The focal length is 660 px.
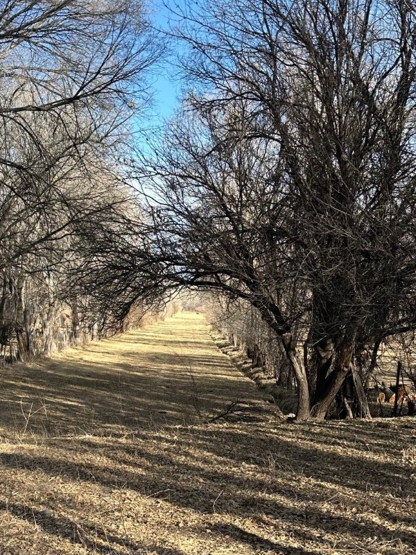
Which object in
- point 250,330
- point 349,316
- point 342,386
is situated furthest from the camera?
point 250,330

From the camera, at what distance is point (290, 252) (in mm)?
8250

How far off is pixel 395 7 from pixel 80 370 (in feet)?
62.5

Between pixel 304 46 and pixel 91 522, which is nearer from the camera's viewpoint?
pixel 91 522

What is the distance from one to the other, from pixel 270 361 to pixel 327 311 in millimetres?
16931

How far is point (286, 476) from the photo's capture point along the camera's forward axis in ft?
18.5

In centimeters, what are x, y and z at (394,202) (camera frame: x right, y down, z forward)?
(209, -82, 785)

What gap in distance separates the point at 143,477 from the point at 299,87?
5627 mm

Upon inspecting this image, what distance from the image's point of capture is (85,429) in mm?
10805

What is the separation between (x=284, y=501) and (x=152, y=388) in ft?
49.9

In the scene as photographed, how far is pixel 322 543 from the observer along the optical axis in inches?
163

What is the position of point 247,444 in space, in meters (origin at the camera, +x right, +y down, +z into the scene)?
(0.43, 1.78, 6.90)

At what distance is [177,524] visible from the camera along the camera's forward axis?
454 cm

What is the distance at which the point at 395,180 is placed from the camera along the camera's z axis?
8078 millimetres

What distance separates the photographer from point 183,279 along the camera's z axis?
861cm

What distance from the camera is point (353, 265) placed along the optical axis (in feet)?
23.1

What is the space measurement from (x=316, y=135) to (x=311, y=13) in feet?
5.68

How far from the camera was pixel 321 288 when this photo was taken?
25.1 ft

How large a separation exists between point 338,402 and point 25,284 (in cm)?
1727

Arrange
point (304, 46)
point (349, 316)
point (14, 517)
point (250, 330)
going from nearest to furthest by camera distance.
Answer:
point (14, 517)
point (349, 316)
point (304, 46)
point (250, 330)

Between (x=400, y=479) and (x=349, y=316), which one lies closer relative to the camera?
(x=400, y=479)

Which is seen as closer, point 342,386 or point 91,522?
point 91,522

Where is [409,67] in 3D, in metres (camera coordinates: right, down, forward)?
(2.36, -2.44, 8.45)
